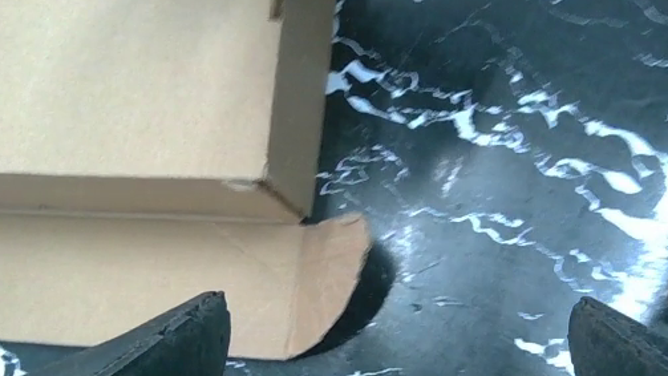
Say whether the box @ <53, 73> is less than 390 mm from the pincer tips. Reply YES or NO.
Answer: YES
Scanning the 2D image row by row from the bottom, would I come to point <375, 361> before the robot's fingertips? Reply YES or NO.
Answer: YES
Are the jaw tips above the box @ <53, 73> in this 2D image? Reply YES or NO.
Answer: NO
